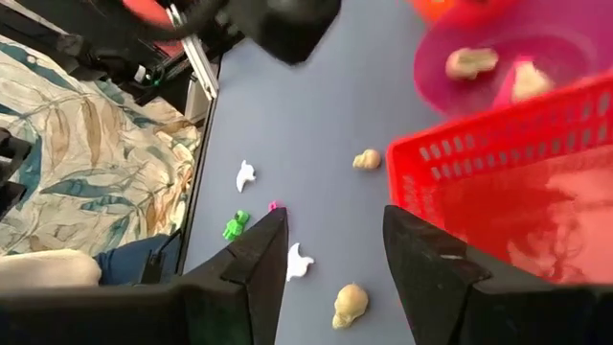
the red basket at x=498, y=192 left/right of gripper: right
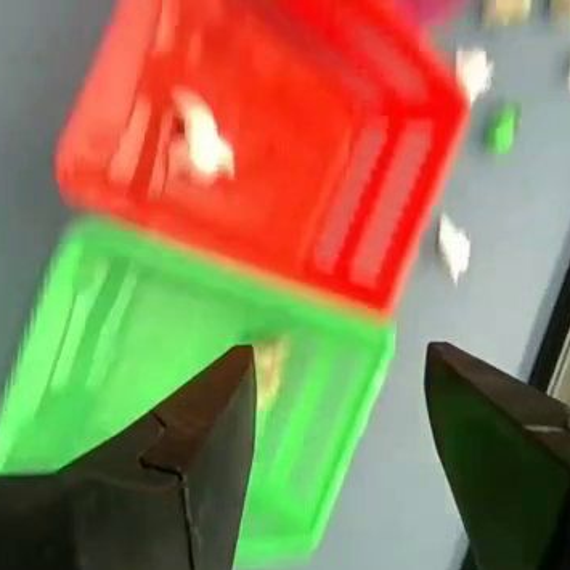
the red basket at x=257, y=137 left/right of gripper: left
